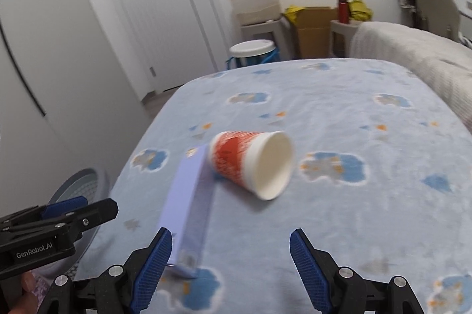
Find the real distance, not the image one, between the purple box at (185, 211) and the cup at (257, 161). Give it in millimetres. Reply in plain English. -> ~81 millimeters
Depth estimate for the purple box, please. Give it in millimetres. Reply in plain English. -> Its depth is about 186 millimeters.
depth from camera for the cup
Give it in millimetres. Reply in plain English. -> Around 181 millimeters.
